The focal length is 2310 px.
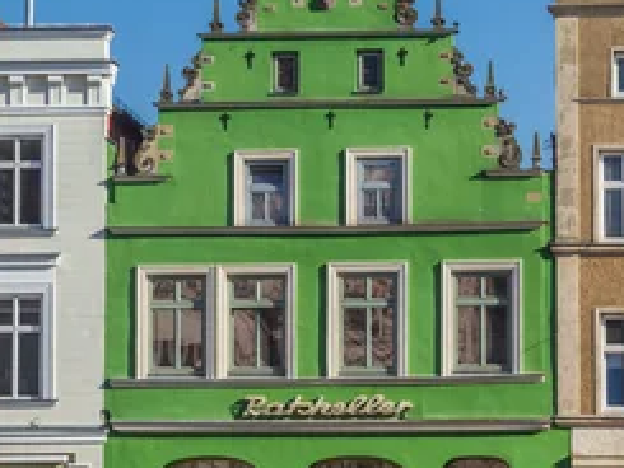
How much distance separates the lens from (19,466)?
43.4 metres

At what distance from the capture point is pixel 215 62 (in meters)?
44.1

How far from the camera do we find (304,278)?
4360 centimetres

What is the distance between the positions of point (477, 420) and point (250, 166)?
649cm

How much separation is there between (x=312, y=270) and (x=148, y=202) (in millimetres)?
3370

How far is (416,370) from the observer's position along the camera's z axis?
4320 cm

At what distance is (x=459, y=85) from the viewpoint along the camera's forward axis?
144 feet

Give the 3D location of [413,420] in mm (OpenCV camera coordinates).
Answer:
(1892, 3475, 42957)

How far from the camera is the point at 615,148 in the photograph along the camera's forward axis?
43.2 meters

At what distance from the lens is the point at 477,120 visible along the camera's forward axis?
43.8 meters

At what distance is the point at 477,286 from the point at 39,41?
9.52 m

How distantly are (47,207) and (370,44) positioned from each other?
687 cm

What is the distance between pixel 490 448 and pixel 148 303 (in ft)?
22.9

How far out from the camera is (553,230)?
4325 cm

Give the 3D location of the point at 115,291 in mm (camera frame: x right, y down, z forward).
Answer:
(-3706, 1083, 43814)

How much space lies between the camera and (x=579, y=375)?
42.9m

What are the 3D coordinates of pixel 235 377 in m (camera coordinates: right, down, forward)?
(-1.43, 2.69, 43.38)

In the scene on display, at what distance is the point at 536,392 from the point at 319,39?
25.7 feet
